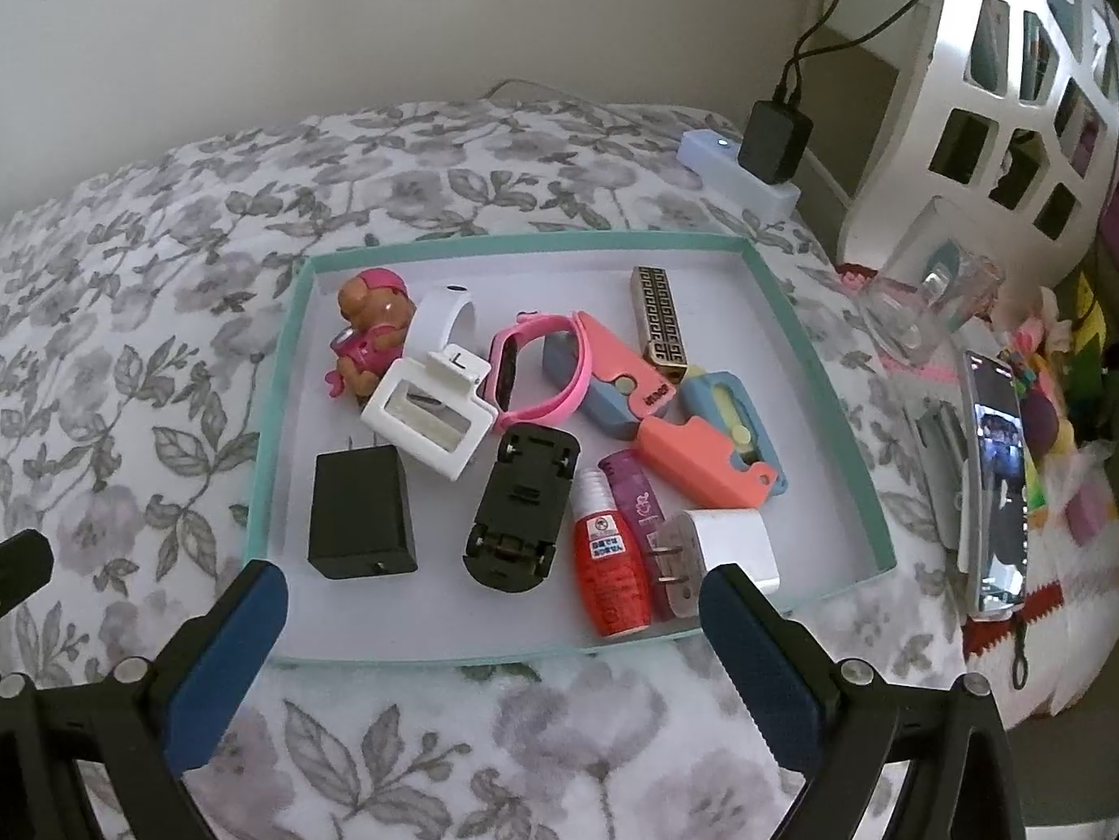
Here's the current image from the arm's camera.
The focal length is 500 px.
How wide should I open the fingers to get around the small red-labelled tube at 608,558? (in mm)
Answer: 27
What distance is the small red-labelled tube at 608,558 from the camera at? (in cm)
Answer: 19.0
